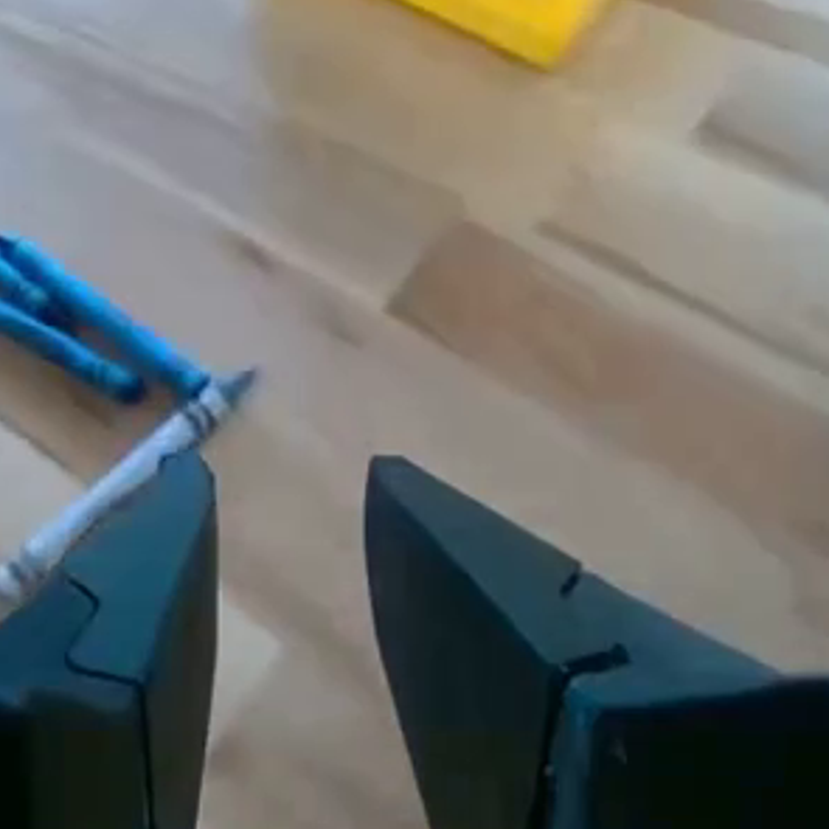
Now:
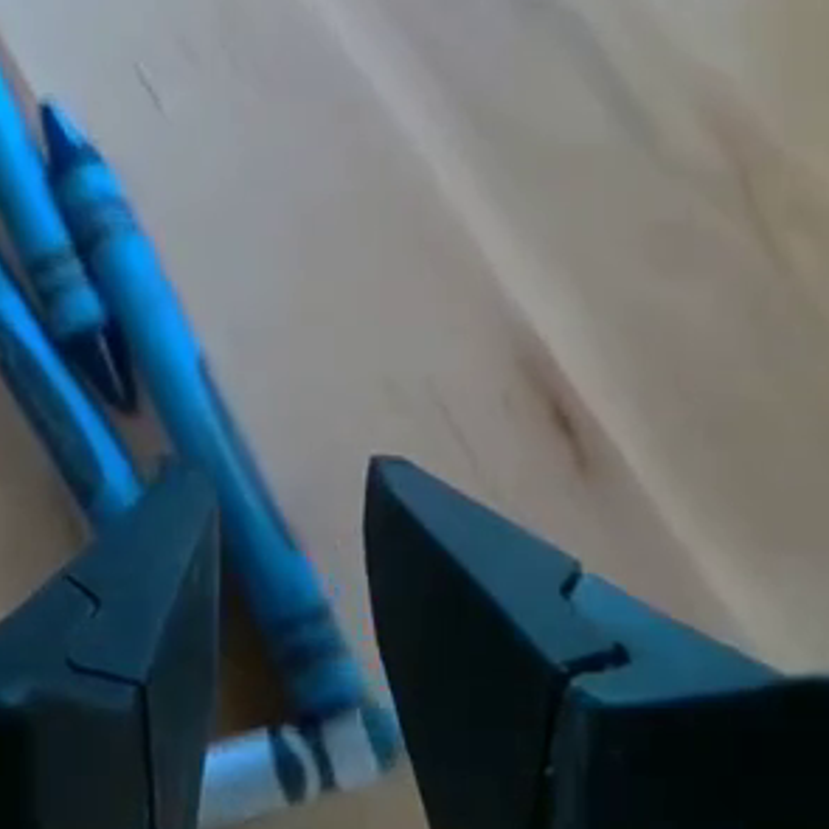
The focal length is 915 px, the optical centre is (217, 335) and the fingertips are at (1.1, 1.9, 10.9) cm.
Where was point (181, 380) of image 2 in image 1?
[95, 305]
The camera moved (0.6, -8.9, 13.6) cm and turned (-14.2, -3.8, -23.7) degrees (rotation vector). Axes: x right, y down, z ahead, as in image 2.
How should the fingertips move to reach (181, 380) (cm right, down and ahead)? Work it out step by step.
Match in image 1: (95, 305)
Lens distortion: small
Corrected for the turn = (95, 305) rotated by (14.2, 3.8, 23.7) degrees = (222, 42)
Parallax in y = 42 - 380 = -338 px
Pixels from centre = 42 - 335 = -293 px
Depth = (focal length * move down - pixels from centre * move ahead) / parallax = (915 * (-8.9) - (-293) * 13.6) / (-338) = (-8143.5 - (-3984.8)) / (-338) = -4158.7 / (-338) = 12.3 cm
Right of the camera = (x - centre x) * depth / focal length = (181 - 217) * 12.3 / 915 = -0.5 cm
Down from the camera = (y - centre y) * depth / focal length = (380 - 335) * 12.3 / 915 = 0.6 cm
Offset = (right, down, depth) - fingertips = (-0.5, 0.6, 12.3) - (1.1, 1.9, 10.9) = (-1.6, -1.3, 1.4) cm
Between the fingers? no
